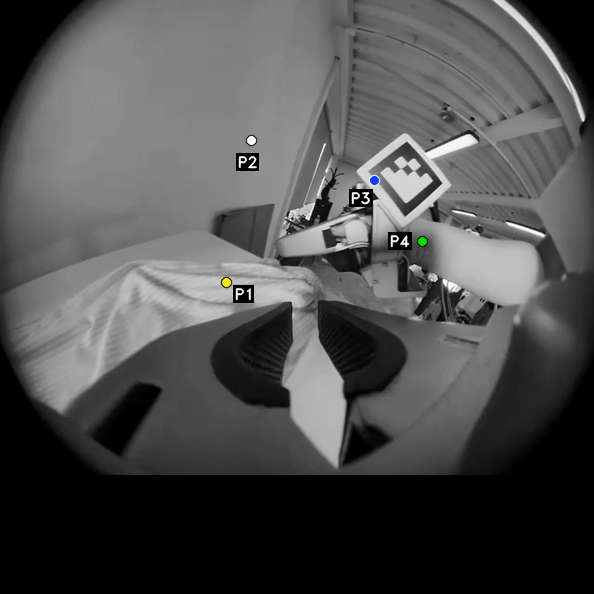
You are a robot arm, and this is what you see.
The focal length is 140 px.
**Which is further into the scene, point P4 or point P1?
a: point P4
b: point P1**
b: point P1

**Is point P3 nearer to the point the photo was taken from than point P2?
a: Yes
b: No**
a: Yes

